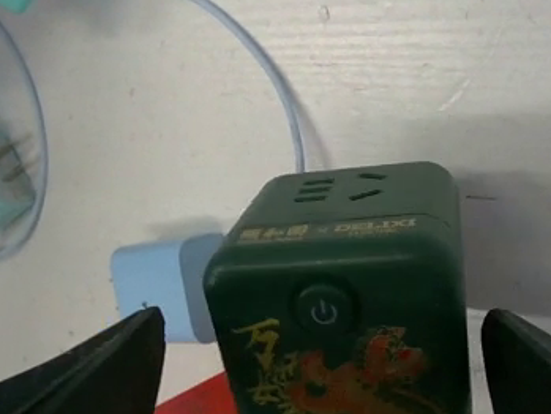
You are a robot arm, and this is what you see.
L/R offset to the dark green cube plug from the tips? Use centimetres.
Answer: 0.3 to the right
